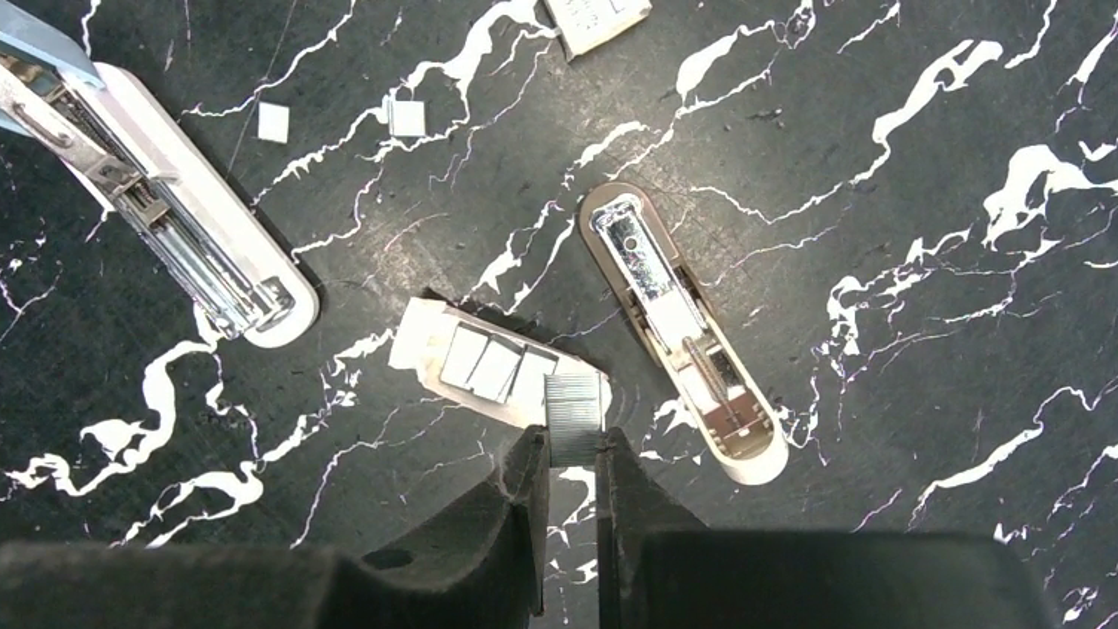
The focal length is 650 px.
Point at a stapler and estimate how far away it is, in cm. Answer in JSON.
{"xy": [64, 100], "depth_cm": 18.5}
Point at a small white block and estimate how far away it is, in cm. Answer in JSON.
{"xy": [274, 115], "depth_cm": 21.9}
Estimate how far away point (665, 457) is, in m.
0.26
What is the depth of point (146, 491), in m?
0.26
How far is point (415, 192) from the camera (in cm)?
22.9
